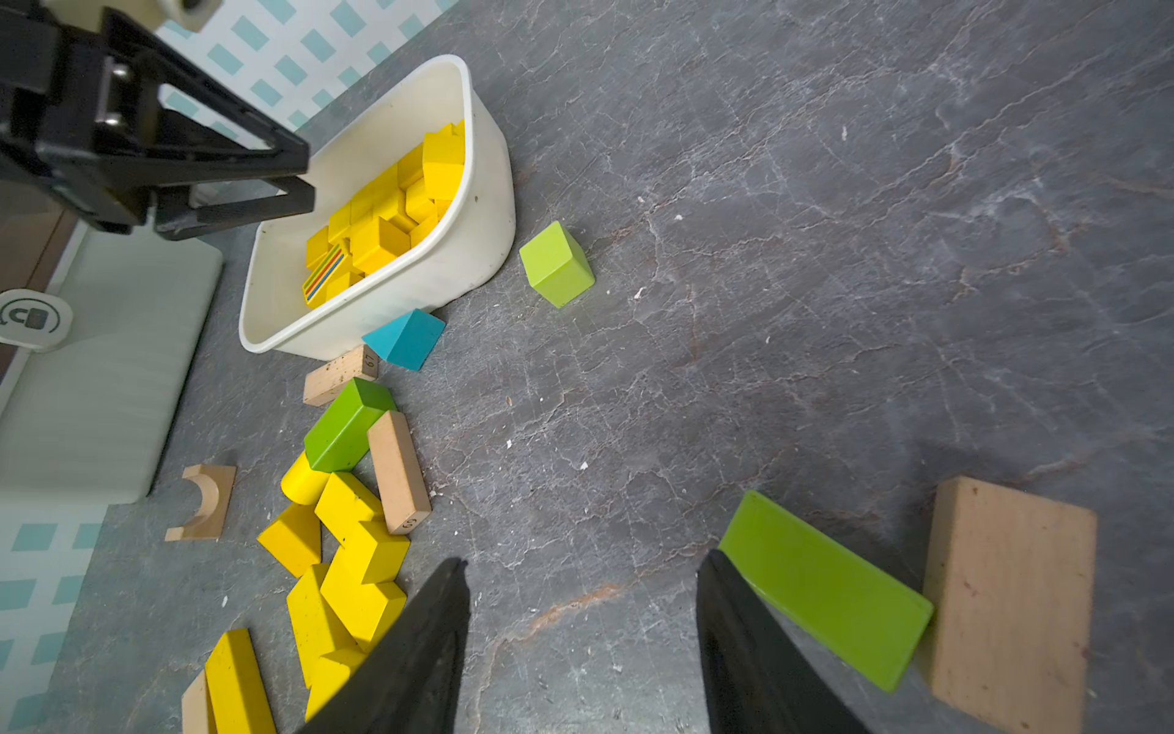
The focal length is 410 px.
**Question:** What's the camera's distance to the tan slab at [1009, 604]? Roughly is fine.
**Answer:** 12 centimetres

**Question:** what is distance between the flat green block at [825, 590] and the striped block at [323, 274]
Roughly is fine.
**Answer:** 41 centimetres

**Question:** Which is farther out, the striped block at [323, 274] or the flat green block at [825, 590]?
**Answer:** The striped block

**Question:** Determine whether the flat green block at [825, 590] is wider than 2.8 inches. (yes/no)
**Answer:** No

